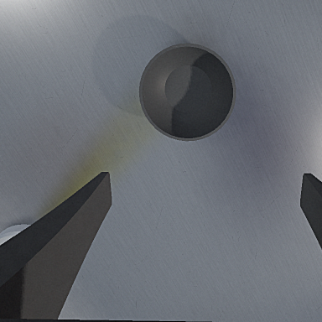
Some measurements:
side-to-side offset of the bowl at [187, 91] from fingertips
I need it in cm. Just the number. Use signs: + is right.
-2.1

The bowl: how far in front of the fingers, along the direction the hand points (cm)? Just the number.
24.5

